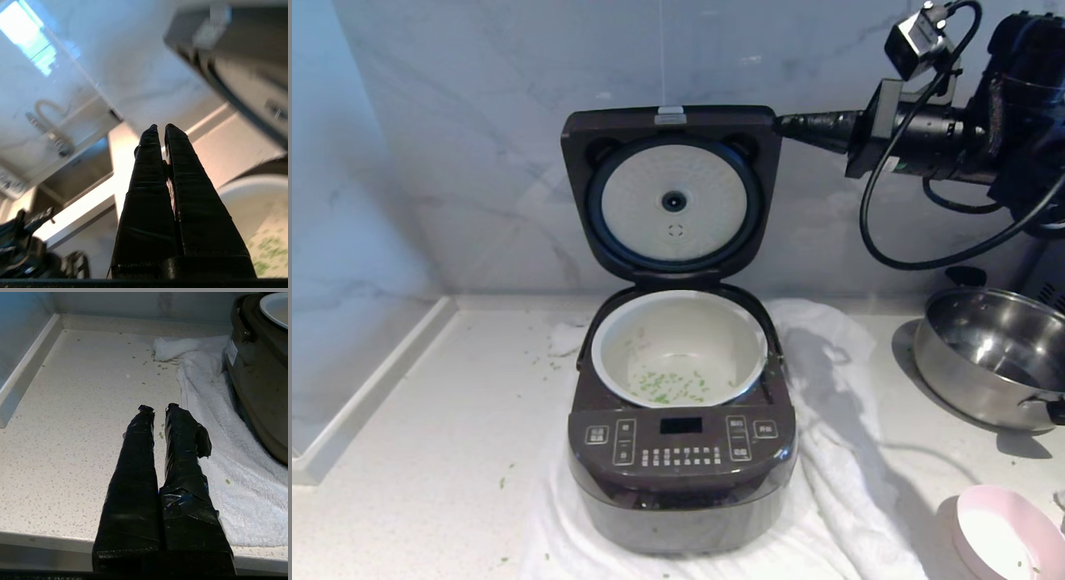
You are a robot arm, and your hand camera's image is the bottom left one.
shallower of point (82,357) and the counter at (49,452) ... The counter at (49,452).
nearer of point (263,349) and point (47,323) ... Point (263,349).
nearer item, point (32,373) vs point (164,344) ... Point (32,373).
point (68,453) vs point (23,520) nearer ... Point (23,520).
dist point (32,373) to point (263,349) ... 42.5 cm.
